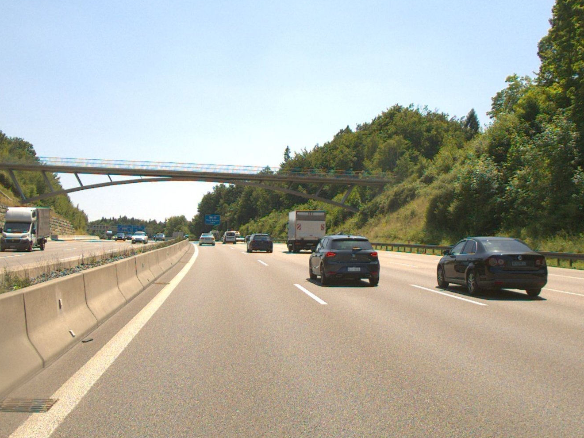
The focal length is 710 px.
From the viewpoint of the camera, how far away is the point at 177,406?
6178mm

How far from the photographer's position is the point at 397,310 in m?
14.3

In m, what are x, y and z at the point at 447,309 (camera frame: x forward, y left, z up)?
(14.61, -3.12, -1.74)

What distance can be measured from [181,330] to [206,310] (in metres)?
2.88

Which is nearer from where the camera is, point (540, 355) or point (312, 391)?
point (312, 391)

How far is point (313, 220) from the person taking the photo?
54745 mm

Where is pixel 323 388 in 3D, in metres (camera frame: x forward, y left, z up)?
(7.06, -0.31, -1.59)

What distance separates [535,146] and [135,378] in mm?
51022

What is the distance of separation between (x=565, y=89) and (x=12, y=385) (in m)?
64.2

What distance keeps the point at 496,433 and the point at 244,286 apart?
14542 millimetres

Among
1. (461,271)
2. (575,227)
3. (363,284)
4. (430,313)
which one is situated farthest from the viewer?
(575,227)

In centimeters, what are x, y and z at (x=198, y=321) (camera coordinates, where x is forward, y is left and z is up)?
(1198, 157, -166)

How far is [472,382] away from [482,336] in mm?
3562

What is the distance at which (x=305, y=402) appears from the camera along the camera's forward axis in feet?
21.1

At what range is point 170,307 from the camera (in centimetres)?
1423

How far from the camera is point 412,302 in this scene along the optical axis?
15.9m

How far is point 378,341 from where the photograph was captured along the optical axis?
1016 cm

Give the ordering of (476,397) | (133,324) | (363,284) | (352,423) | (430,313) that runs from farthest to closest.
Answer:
(363,284)
(430,313)
(133,324)
(476,397)
(352,423)

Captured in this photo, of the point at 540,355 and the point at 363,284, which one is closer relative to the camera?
the point at 540,355

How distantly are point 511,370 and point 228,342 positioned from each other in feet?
12.3

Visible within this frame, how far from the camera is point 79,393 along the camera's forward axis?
6.59 metres

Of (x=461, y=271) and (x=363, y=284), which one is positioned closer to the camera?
(x=461, y=271)

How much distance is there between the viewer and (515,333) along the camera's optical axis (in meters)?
11.3
